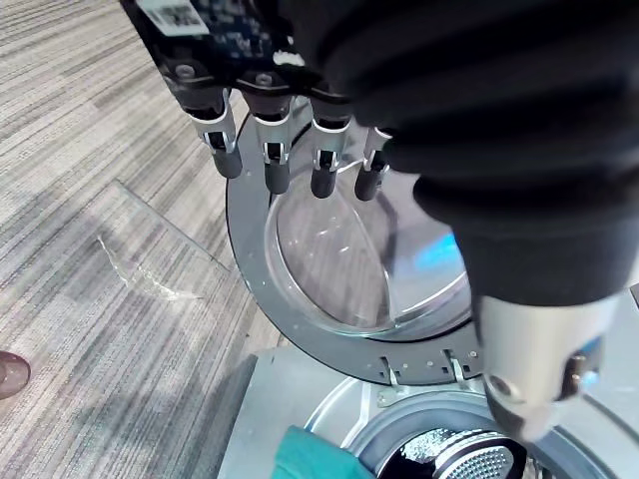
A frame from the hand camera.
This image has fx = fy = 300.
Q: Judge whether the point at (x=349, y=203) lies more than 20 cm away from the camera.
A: Yes.
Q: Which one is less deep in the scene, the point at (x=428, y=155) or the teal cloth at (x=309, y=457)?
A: The point at (x=428, y=155).
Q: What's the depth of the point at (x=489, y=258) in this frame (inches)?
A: ~2.5 in.
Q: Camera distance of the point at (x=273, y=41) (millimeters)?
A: ~75 mm.
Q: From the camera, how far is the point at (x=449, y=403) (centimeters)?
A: ~39.9 cm.
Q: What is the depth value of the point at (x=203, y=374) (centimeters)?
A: ~57.6 cm.
